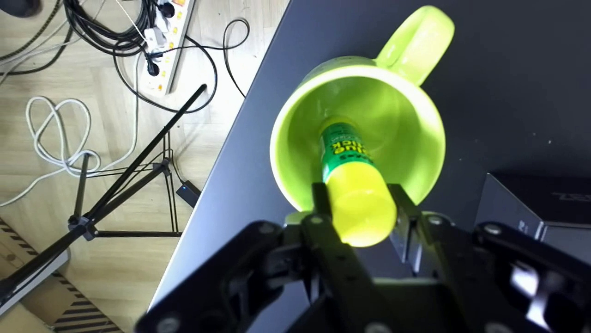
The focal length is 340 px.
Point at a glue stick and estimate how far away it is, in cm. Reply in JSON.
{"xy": [360, 198], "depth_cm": 14.5}
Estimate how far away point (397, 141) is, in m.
0.225
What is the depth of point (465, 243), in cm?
10.6
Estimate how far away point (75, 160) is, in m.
1.176
